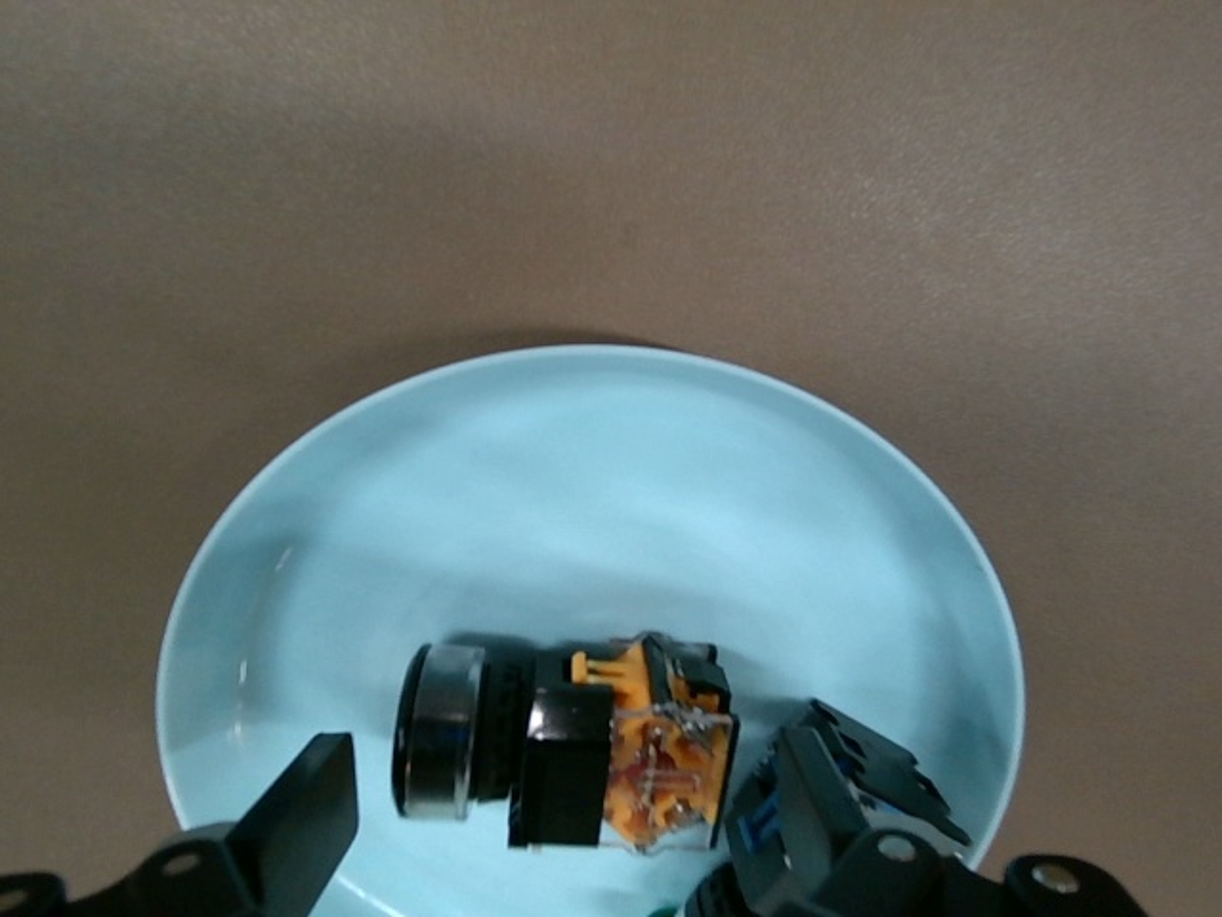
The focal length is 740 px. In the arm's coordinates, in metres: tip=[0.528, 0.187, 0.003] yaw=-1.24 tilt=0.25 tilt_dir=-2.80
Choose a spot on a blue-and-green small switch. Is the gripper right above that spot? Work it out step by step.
Blue-and-green small switch: pixel (902, 780)
Where the gripper would land: (570, 746)
Offset right in the picture ≈ 0.073 m
Offset up in the picture ≈ -0.008 m
Picture right, in the arm's axes = (cos(yaw), sin(yaw)) = (cos(-1.24), sin(-1.24)) = (0.325, -0.946)
Picture up, in the arm's axes = (-sin(yaw), cos(yaw)) = (0.946, 0.325)
Move = offset right × picture right + offset up × picture up = 0.073 × (0.325, -0.946) + (-0.008) × (0.946, 0.325) = (0.016, -0.072) m
New position = tip + move = (0.528, 0.187) + (0.016, -0.072) = (0.544, 0.115) m
Distance to move = √(0.016² + (-0.072)²) = 0.074 m
Lined up (within 0.02 m)? 0.074 ≥ 0.02, so no
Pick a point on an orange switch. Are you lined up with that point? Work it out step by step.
Orange switch: pixel (569, 744)
Where the gripper would land: (570, 746)
Offset right in the picture ≈ 0.000 m
Offset up in the picture ≈ 0.014 m
Picture right, in the arm's axes = (cos(yaw), sin(yaw)) = (cos(-1.24), sin(-1.24)) = (0.325, -0.946)
Picture up, in the arm's axes = (-sin(yaw), cos(yaw)) = (0.946, 0.325)
Move = offset right × picture right + offset up × picture up = 0.000 × (0.325, -0.946) + 0.014 × (0.946, 0.325) = (0.013, 0.005) m
New position = tip + move = (0.528, 0.187) + (0.013, 0.005) = (0.541, 0.192) m
Distance to move = √(0.013² + 0.005²) = 0.014 m
Lined up (within 0.02 m)? 0.014 < 0.02, so yes
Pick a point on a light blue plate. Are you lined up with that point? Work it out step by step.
Light blue plate: pixel (573, 476)
Where the gripper would land: (570, 746)
Offset right in the picture ≈ 0.002 m
Offset up in the picture ≈ 0.059 m
Picture right, in the arm's axes = (cos(yaw), sin(yaw)) = (cos(-1.24), sin(-1.24)) = (0.325, -0.946)
Picture up, in the arm's axes = (-sin(yaw), cos(yaw)) = (0.946, 0.325)
Move = offset right × picture right + offset up × picture up = 0.002 × (0.325, -0.946) + 0.059 × (0.946, 0.325) = (0.056, 0.017) m
New position = tip + move = (0.528, 0.187) + (0.056, 0.017) = (0.584, 0.204) m
Distance to move = √(0.056² + 0.017²) = 0.059 m
Lined up (within 0.02 m)? 0.059 ≥ 0.02, so no
